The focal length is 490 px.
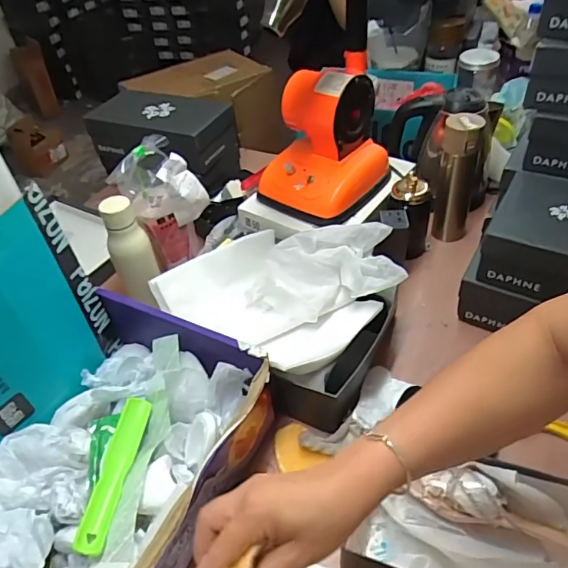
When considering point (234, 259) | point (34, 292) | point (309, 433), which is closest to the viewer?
point (34, 292)

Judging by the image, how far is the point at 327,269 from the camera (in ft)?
2.524

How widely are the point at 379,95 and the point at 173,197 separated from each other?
76.9 centimetres

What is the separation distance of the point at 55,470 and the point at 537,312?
57.1 centimetres

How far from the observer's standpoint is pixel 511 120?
3.590ft

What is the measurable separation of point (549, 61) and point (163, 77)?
145.0cm

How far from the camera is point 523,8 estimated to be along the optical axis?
1.393 meters

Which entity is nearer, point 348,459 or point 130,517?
point 348,459

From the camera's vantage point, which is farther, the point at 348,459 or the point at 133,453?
the point at 133,453

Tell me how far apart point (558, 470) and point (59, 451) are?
0.643 meters

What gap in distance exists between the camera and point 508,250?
0.684m

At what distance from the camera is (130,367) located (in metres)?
0.685

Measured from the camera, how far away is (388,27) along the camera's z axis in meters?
1.262

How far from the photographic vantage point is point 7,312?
1.889ft

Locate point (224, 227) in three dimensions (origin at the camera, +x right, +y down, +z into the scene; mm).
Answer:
(-115, -109, 949)

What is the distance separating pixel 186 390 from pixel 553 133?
2.137 feet

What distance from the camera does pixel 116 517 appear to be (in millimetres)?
559

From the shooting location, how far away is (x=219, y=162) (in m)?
1.077

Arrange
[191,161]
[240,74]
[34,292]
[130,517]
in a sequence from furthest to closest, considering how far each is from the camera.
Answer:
[240,74] > [191,161] > [34,292] > [130,517]

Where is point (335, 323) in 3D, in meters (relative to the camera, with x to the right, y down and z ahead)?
(0.080, 0.062, 0.768)

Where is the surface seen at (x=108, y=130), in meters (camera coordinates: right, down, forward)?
(-0.380, -0.331, 1.061)

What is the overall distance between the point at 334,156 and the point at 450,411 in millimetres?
594
